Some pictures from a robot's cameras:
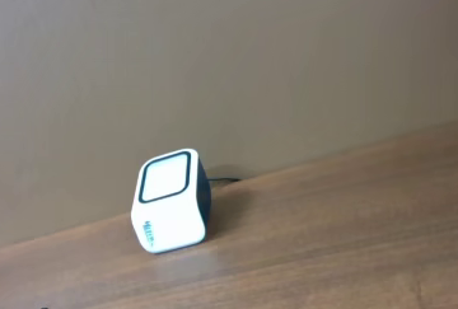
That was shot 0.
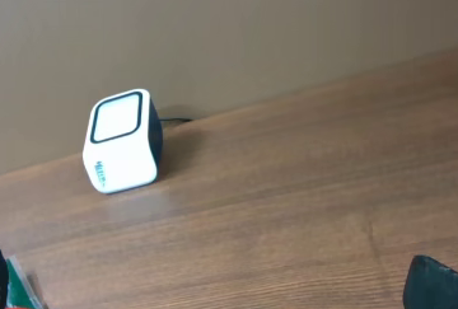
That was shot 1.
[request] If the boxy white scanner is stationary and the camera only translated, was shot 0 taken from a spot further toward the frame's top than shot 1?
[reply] Yes.
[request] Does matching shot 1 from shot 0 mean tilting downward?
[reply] Yes.
